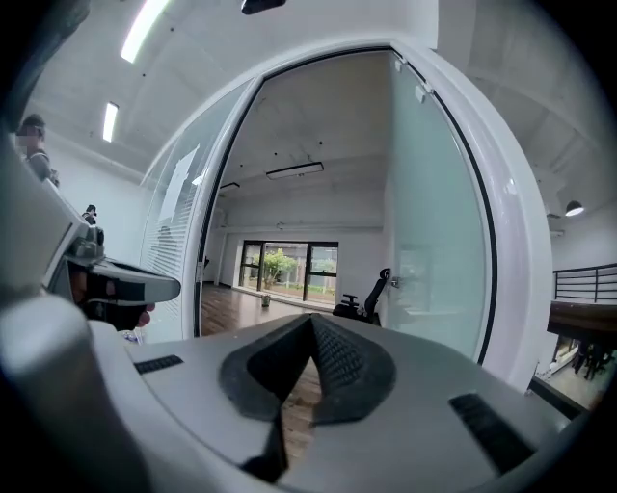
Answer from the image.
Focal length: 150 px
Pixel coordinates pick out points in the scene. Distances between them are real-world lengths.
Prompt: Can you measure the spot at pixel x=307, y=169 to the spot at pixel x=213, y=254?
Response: 4.89 metres

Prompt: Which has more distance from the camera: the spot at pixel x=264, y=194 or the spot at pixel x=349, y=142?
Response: The spot at pixel x=264, y=194

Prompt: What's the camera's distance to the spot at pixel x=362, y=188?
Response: 3.39 metres

